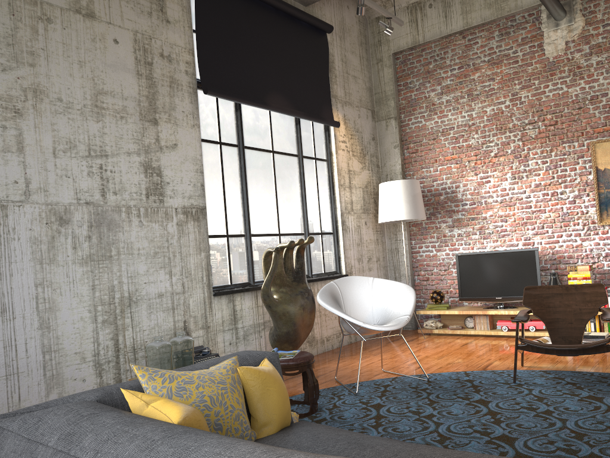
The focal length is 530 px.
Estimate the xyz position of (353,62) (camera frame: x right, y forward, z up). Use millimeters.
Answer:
(744, 8095, 2814)

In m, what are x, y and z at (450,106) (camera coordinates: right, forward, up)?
(2.17, 7.86, 2.08)

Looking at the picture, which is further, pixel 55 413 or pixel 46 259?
pixel 46 259

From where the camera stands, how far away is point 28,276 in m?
4.04

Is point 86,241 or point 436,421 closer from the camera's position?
point 436,421

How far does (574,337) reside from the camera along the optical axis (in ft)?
16.1

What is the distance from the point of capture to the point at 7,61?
4033 mm

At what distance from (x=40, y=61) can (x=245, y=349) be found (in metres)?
3.38

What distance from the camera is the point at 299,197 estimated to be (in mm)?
6947

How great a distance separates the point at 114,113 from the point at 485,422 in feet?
13.1

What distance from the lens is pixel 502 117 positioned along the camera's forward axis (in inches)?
292

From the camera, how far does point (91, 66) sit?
4.59 metres

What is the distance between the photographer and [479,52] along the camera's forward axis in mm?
7583

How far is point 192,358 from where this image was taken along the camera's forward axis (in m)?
4.53

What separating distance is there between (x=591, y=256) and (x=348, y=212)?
3.23 m

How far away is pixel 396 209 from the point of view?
7.41 metres

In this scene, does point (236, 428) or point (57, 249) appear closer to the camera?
point (236, 428)

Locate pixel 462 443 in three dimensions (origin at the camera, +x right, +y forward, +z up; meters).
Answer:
(1.01, 3.37, -1.26)

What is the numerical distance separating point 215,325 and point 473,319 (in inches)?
146

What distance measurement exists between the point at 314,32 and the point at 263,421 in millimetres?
6297

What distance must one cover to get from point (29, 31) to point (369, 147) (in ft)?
17.1

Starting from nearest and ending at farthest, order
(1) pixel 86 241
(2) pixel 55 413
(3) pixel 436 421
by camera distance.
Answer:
(2) pixel 55 413 → (3) pixel 436 421 → (1) pixel 86 241

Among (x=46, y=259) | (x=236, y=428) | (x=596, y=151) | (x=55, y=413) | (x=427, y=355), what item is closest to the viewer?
(x=55, y=413)
